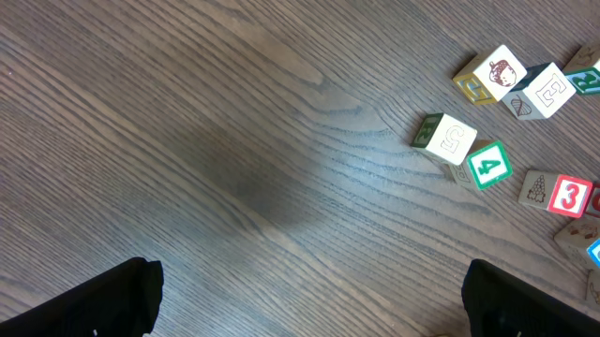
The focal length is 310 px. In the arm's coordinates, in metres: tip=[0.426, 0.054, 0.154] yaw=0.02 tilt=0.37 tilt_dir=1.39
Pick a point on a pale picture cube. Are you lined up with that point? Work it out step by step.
Pale picture cube: at (494, 70)
Spot straight below the gripper: (285, 192)
Gap right in the picture ≈ 0.153 m
Gap up in the picture ≈ 0.096 m
Picture right, in the arm's axes = (cos(yaw), sin(yaw)) = (cos(0.02), sin(0.02)) = (1.000, 0.020)
Picture up, in the arm's axes = (-sin(yaw), cos(yaw)) = (-0.020, 1.000)
Move = gap right × picture right + gap up × picture up = 0.153 × (1.000, 0.020) + 0.096 × (-0.020, 1.000) = (0.151, 0.099) m
Goal = tip + move = (0.426, 0.054) + (0.151, 0.099) = (0.577, 0.153) m
Length of the move = √(0.151² + 0.099²) = 0.181 m
Lined up (within 0.02 m)? 0.181 ≥ 0.02, so no
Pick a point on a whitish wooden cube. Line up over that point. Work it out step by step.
Whitish wooden cube: at (444, 139)
Spot straight below the gripper: (285, 192)
Gap right in the picture ≈ 0.118 m
Gap up in the picture ≈ 0.045 m
Picture right, in the arm's axes = (cos(yaw), sin(yaw)) = (cos(0.02), sin(0.02)) = (1.000, 0.020)
Picture up, in the arm's axes = (-sin(yaw), cos(yaw)) = (-0.020, 1.000)
Move = gap right × picture right + gap up × picture up = 0.118 × (1.000, 0.020) + 0.045 × (-0.020, 1.000) = (0.117, 0.047) m
Goal = tip + move = (0.426, 0.054) + (0.117, 0.047) = (0.543, 0.101) m
Length of the move = √(0.117² + 0.047²) = 0.126 m
Lined up before the move (within 0.02 m)? 0.126 ≥ 0.02, so no
